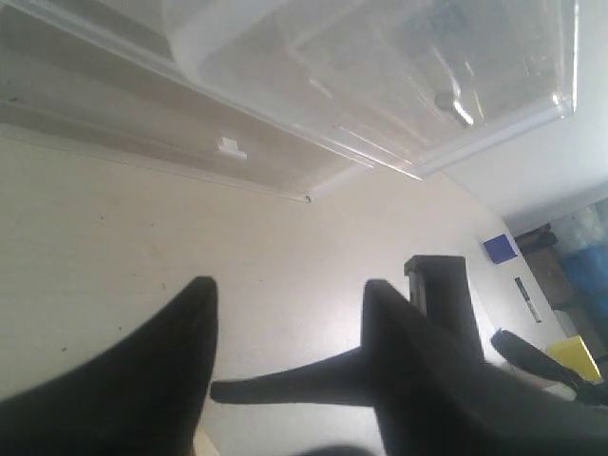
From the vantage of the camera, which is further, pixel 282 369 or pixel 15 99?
pixel 282 369

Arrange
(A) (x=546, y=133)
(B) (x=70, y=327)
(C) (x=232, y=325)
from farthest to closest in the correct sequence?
(A) (x=546, y=133) → (C) (x=232, y=325) → (B) (x=70, y=327)

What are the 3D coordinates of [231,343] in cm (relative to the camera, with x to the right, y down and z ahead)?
(-4.3, 8.2, 28.1)

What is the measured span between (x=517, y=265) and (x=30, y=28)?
166.5cm

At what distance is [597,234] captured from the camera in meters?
2.878

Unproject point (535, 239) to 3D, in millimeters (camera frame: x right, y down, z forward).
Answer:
(1504, 211, 3045)

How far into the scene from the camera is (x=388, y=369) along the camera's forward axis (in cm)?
10.2

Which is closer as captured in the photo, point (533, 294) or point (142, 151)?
point (142, 151)

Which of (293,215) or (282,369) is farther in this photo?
(293,215)

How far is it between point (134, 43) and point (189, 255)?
12.8 cm

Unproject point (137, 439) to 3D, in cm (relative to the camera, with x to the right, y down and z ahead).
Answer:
(-2.1, 3.0, 6.1)

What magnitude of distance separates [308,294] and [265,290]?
57 millimetres

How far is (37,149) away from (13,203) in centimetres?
3.7

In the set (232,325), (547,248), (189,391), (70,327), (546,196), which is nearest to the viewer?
(189,391)

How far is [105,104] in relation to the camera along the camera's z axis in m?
0.254

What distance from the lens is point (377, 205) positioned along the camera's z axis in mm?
650

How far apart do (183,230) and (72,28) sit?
136 millimetres

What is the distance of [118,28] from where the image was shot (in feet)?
0.674

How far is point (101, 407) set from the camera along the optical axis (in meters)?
0.060

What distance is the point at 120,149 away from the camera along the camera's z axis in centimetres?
28.4

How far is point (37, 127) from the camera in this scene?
9.53 inches

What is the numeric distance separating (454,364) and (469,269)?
0.921 m

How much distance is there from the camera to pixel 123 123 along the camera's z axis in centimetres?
27.2
